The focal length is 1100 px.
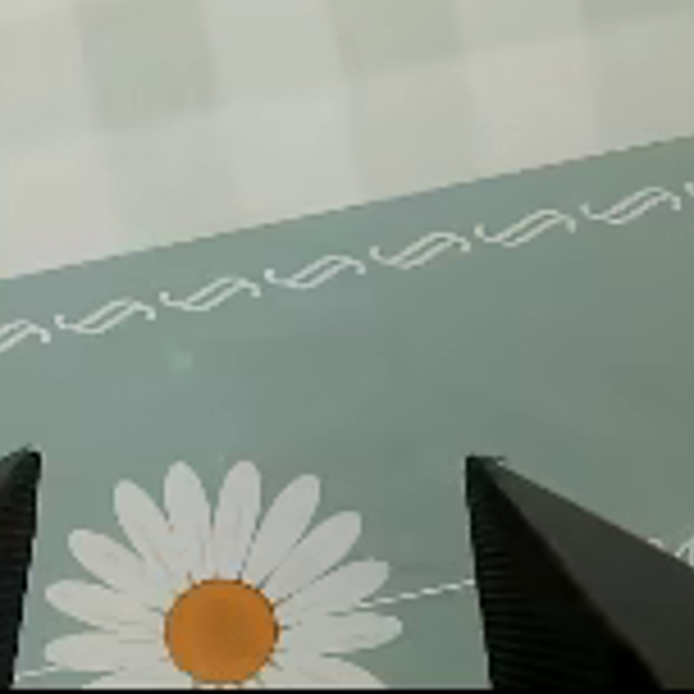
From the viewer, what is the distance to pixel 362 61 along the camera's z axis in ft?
1.133

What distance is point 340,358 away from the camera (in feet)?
1.181

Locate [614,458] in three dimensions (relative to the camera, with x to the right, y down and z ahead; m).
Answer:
(0.089, 0.037, 0.375)

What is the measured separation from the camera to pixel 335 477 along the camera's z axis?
0.366 m

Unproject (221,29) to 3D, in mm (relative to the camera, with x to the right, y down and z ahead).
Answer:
(-39, -99, 339)

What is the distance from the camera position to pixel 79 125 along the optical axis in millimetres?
339

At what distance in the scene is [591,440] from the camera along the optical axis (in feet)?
1.225

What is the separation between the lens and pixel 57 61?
0.335 m

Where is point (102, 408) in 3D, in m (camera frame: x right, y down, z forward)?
(-0.080, 0.020, 0.354)

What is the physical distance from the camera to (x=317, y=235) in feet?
1.158

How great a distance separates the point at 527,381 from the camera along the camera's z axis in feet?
1.206

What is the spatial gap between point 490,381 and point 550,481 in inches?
1.58

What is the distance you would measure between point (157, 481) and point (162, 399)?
1.09 inches

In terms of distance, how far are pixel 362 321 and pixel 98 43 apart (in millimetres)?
122

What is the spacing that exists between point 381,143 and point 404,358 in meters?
0.070

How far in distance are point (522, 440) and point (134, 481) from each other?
0.129 metres

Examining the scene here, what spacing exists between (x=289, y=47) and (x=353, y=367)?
104mm

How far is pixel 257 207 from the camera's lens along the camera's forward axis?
0.349 m
